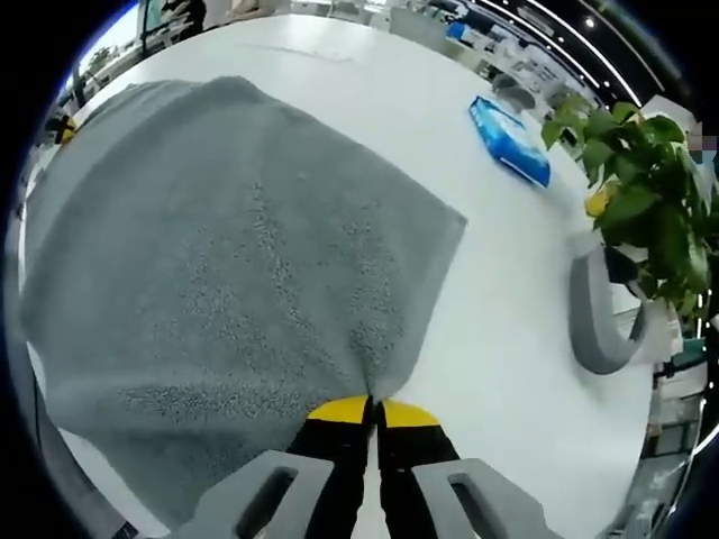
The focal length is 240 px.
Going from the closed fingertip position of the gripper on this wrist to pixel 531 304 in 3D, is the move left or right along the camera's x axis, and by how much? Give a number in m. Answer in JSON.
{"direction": "right", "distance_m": 0.126}

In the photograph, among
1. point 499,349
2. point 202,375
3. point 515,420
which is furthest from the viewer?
point 499,349

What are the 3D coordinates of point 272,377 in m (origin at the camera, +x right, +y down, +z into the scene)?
(-0.041, 0.040, 0.090)

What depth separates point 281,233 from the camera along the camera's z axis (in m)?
0.117

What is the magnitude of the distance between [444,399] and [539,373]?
78mm

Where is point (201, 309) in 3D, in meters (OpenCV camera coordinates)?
(-0.077, 0.012, 0.090)

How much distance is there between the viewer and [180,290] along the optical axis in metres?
0.089

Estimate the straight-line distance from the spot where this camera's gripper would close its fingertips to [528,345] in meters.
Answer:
0.106

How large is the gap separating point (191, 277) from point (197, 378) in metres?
0.049

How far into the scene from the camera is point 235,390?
81 millimetres

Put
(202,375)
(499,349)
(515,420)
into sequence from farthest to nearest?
(499,349), (515,420), (202,375)

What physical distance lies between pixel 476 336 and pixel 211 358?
0.495 ft

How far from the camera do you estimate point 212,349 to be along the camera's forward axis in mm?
85

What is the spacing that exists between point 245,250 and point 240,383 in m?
0.064

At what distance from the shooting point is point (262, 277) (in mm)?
106

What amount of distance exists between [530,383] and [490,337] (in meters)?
0.044

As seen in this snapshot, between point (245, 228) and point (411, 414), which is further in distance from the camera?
point (245, 228)

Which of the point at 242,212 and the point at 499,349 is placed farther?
the point at 499,349

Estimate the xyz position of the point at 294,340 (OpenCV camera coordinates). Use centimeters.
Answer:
(-3.3, 2.5, 10.0)

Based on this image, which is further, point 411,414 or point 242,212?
point 242,212

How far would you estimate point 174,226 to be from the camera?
0.098 metres

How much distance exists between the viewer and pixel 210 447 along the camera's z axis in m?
0.069

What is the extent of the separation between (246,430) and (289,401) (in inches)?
0.97

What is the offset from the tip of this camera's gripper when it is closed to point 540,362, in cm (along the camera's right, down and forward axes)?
(11.0, 0.0, 0.1)

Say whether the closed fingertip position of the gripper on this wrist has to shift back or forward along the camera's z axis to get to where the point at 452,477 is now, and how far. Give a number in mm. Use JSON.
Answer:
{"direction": "back", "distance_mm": 82}

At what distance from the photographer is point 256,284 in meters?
0.103

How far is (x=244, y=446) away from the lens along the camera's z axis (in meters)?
0.075
